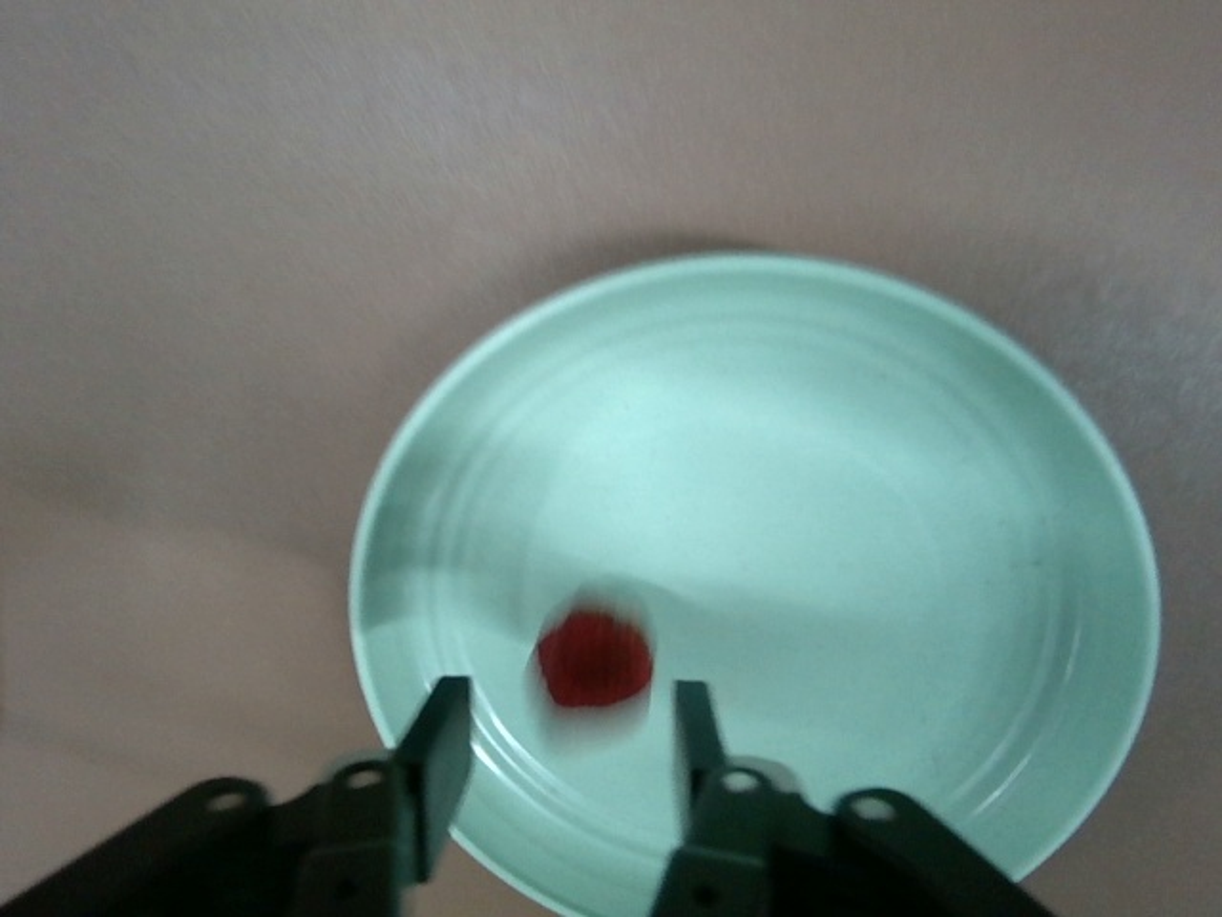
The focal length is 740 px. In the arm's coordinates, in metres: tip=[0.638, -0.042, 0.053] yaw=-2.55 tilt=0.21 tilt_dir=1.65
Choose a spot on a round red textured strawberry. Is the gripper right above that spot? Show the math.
Round red textured strawberry: at (596, 660)
Where the gripper would land: (595, 648)
Offset right in the picture ≈ 0.000 m
Offset up in the picture ≈ -0.004 m
Picture right, in the arm's axes = (cos(yaw), sin(yaw)) = (cos(-2.55), sin(-2.55)) = (-0.830, -0.558)
Picture up, in the arm's axes = (-sin(yaw), cos(yaw)) = (0.558, -0.830)
Move = offset right × picture right + offset up × picture up = 0.000 × (-0.830, -0.558) + (-0.004) × (0.558, -0.830) = (-0.002, 0.003) m
New position = tip + move = (0.638, -0.042) + (-0.002, 0.003) = (0.636, -0.039) m
Distance to move = √((-0.002)² + 0.003²) = 0.004 m
Lined up (within 0.02 m)? 0.004 < 0.02, so yes
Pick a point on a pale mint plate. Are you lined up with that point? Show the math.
Pale mint plate: at (871, 530)
Where the gripper would land: (595, 648)
Offset right in the picture ≈ 0.072 m
Offset up in the picture ≈ 0.035 m
Picture right, in the arm's axes = (cos(yaw), sin(yaw)) = (cos(-2.55), sin(-2.55)) = (-0.830, -0.558)
Picture up, in the arm's axes = (-sin(yaw), cos(yaw)) = (0.558, -0.830)
Move = offset right × picture right + offset up × picture up = 0.072 × (-0.830, -0.558) + 0.035 × (0.558, -0.830) = (-0.040, -0.069) m
New position = tip + move = (0.638, -0.042) + (-0.040, -0.069) = (0.598, -0.111) m
Distance to move = √((-0.040)² + (-0.069)²) = 0.080 m
Lined up (within 0.02 m)? 0.080 ≥ 0.02, so no
